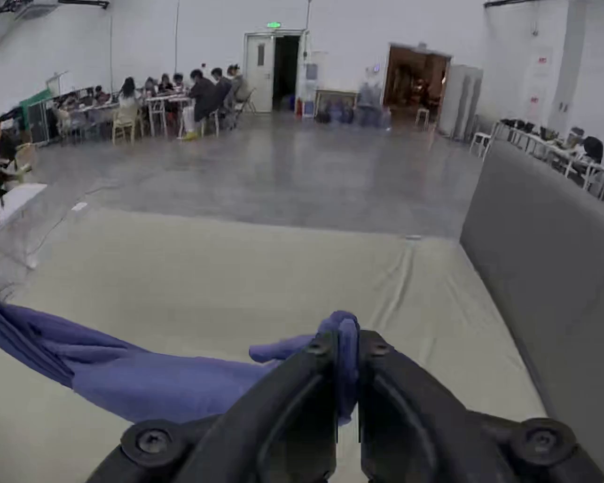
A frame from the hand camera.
How much farther into the scene does the surface at (x=371, y=16) lie than the surface at (x=471, y=356)? Report lengths in cm. Use a full sentence.
The depth gap between the surface at (x=471, y=356) and the farther surface at (x=371, y=16) is 386.3 centimeters.
What's the camera depth reading for the surface at (x=305, y=101)? Report lengths in cm. Use a full sentence.
From where the picture was taken, the surface at (x=305, y=101) is about 577.3 centimeters away.
depth of the surface at (x=351, y=434)
Report lengths in cm. Use a full sentence.
The range from the camera to the surface at (x=351, y=434) is 51.2 centimeters.
Let me know the depth of the surface at (x=207, y=2). Report lengths in cm. Use a full sentence.
From the lens, the surface at (x=207, y=2) is about 456.4 centimeters away.
Work out how far the surface at (x=526, y=216) is from the camera's viewpoint. Report lengths in cm. Use a full sentence.
From where the picture was taken, the surface at (x=526, y=216) is about 63.7 centimeters away.
